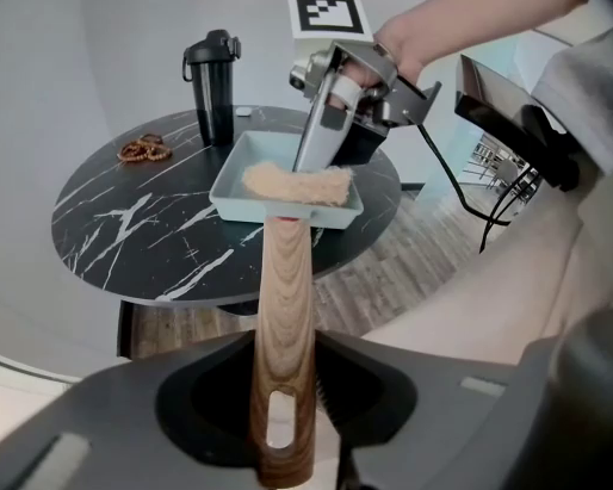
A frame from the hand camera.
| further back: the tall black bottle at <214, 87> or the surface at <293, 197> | The tall black bottle at <214, 87> |
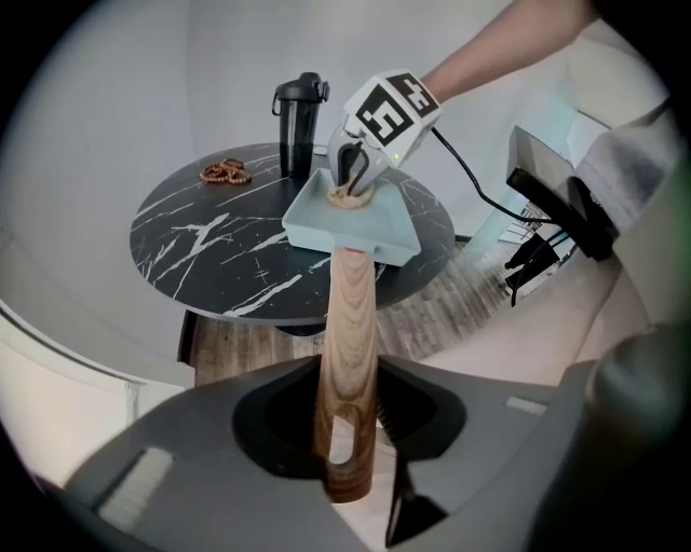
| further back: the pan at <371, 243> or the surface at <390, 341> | The surface at <390, 341> |
